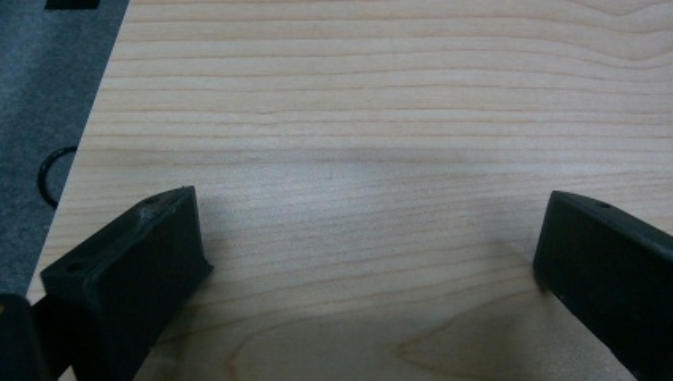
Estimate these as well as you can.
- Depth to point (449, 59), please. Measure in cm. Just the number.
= 12.9
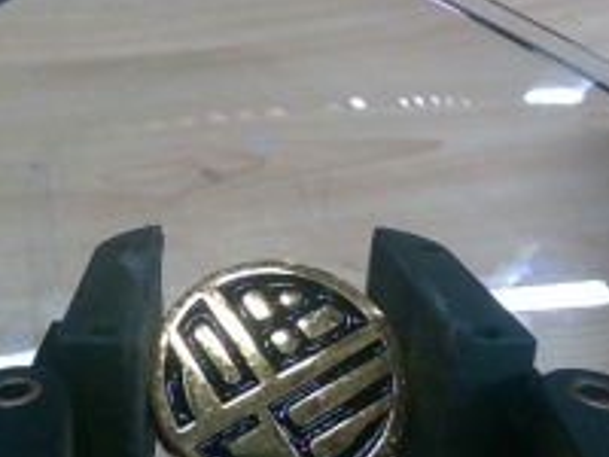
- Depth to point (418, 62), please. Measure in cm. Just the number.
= 30.5
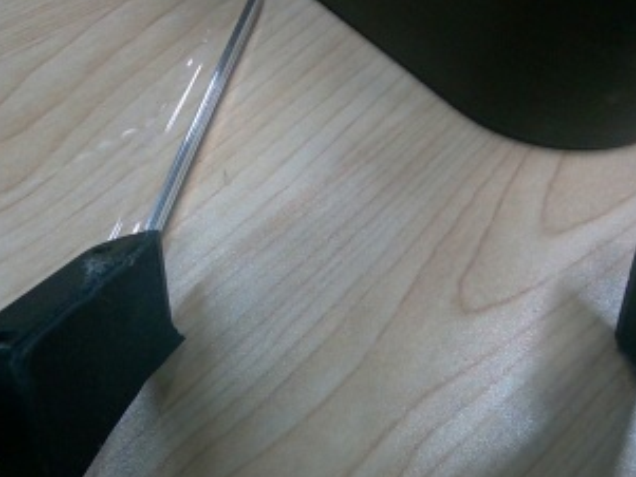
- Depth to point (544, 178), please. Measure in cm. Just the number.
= 10.7
